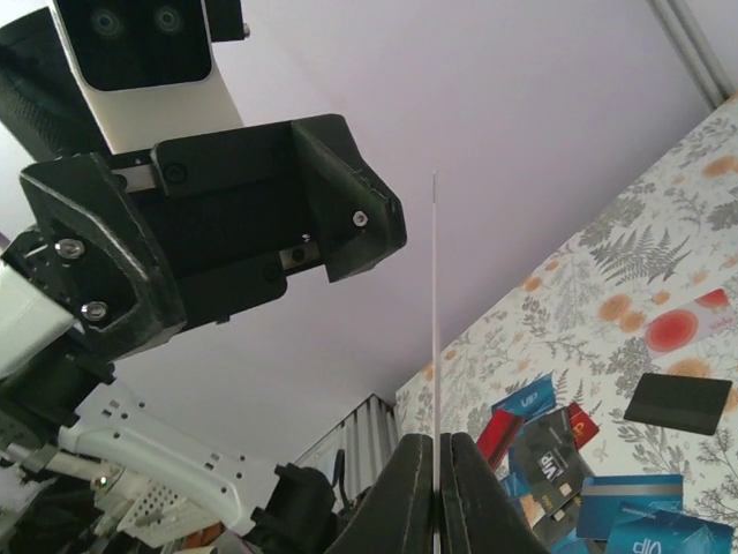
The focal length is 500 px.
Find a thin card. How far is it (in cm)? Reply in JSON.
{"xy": [698, 320], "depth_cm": 47.9}
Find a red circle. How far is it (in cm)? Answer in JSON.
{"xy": [670, 331], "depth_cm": 49.4}
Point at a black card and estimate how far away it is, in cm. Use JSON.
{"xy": [677, 403], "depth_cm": 43.2}
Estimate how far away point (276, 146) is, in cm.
19.1
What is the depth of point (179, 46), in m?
0.167
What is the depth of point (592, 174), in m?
0.773
